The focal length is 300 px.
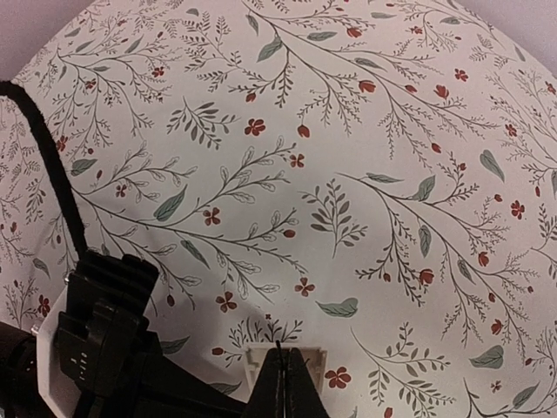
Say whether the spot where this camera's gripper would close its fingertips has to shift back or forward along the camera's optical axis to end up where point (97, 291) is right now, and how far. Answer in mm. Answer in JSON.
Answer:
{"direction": "back", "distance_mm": 26}

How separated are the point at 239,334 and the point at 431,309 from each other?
0.135 m

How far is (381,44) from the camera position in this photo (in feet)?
0.830

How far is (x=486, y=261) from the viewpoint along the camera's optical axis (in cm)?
18.9

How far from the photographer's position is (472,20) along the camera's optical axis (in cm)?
26.5

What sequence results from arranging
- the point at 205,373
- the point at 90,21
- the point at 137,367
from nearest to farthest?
the point at 137,367 < the point at 205,373 < the point at 90,21

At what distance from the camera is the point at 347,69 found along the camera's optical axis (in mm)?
245

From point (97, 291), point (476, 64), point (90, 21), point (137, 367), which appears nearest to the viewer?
point (97, 291)

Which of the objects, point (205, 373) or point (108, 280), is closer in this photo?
point (108, 280)

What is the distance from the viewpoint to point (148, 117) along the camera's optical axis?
0.802ft

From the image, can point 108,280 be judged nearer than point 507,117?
Yes

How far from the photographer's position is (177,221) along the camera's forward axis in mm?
214

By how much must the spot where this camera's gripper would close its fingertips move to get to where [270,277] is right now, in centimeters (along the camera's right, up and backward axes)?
(-0.8, 0.5, -10.5)

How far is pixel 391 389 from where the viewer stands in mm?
169

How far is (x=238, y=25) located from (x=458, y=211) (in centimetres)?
27.6

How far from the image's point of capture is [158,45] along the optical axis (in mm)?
274

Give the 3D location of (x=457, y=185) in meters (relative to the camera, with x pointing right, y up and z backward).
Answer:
(0.141, 0.017, -0.207)

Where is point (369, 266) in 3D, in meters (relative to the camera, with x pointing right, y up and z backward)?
(0.062, -0.041, -0.195)

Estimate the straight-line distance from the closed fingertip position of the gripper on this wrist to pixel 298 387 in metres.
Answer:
0.026

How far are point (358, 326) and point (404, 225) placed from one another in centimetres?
7.9

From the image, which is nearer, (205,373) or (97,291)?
(97,291)

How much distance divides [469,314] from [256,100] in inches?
9.49

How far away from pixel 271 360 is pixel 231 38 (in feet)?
0.947

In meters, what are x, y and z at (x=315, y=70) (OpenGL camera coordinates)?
(0.032, 0.122, -0.246)

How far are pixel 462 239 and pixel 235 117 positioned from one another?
205 mm

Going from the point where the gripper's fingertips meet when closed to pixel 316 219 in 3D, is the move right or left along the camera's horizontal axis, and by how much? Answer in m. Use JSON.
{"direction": "right", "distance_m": 0.024}

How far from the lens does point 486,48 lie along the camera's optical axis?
0.250m
